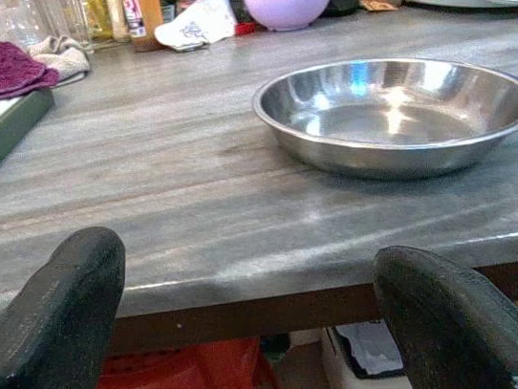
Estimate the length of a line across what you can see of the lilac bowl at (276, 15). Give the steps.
Actual size ~ 9.9 cm
Endpoints: (251, 15), (318, 15)
Apparent size = 318 - 251 = 67 px
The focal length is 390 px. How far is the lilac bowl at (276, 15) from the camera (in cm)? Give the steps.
Depth = focal length * actual size / apparent size = 390 * 9.9 / 67 = 57.6 cm
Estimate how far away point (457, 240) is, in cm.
16.9
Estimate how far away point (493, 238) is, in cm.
16.8
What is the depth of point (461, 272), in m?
0.076
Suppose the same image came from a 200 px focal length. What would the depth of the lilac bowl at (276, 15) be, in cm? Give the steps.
Depth = focal length * actual size / apparent size = 200 * 9.9 / 67 = 29.6 cm
